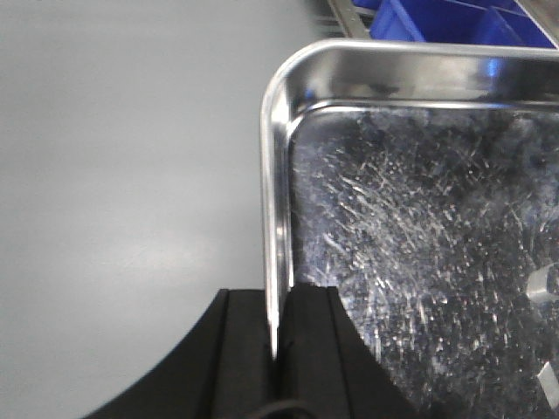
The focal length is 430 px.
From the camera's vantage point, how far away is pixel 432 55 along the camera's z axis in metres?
0.18

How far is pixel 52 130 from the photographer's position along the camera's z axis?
141.8 cm

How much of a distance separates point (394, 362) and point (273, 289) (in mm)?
81

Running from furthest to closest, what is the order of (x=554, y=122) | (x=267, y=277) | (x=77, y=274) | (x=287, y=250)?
(x=77, y=274) > (x=554, y=122) > (x=287, y=250) > (x=267, y=277)

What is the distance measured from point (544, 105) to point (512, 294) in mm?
97

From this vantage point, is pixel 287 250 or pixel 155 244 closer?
pixel 287 250

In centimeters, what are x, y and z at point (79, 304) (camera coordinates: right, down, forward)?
(-48.4, 29.4, 111.0)

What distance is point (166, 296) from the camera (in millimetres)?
1169

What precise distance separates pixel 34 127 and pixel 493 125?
4.960 feet

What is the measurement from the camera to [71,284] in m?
1.16

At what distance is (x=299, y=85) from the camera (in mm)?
174

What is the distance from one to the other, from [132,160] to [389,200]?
119.5cm

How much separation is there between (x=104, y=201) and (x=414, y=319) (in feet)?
3.81

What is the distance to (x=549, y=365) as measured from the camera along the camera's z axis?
17.5 cm

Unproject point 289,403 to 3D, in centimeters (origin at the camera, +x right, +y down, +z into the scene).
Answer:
(0.4, 3.7, 7.4)

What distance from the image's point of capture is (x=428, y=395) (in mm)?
164

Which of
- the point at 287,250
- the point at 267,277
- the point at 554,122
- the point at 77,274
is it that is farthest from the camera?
the point at 77,274

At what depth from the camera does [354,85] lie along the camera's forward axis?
18.3cm

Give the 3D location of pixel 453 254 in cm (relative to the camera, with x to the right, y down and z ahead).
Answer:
(7.8, 2.7, 18.3)

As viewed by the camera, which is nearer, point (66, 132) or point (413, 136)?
point (413, 136)

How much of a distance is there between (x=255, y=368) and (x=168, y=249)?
116.1cm

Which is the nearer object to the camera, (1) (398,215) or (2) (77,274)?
(1) (398,215)

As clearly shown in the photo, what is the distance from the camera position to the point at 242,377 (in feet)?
0.27
